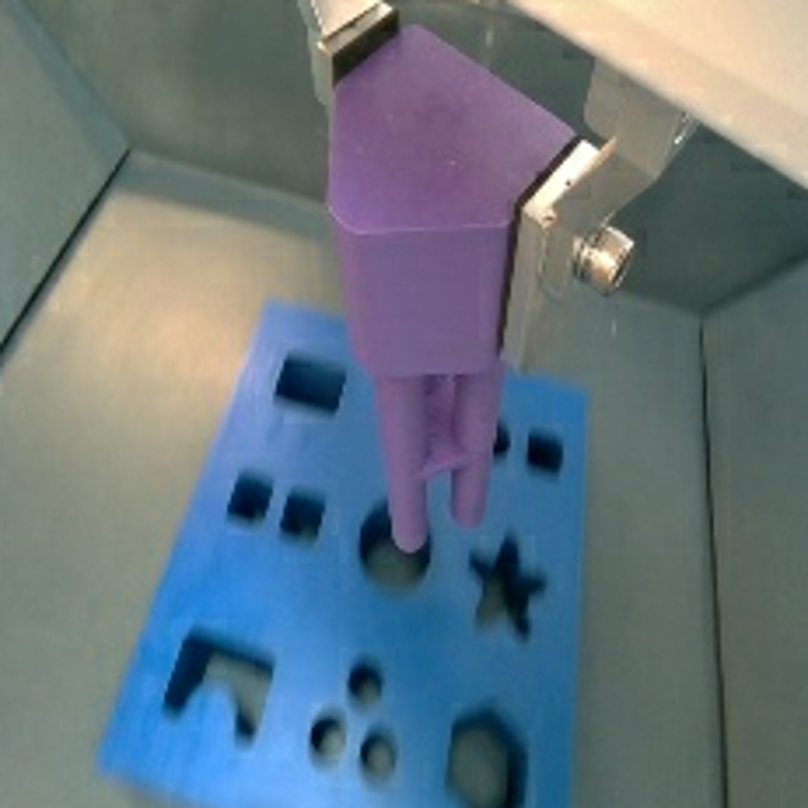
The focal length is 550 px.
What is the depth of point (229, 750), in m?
0.266
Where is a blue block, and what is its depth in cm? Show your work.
Location: (288, 662)
Edge pixels: (179, 537), (575, 656)
Apparent span = √((575 - 179)² + (656 - 537)²) = 413 px
Real span ≈ 22.5 cm
Depth = focal length · real span / apparent span = 550 · 22.5 / 413 = 30.0 cm
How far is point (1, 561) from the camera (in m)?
0.347
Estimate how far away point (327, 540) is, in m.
0.314
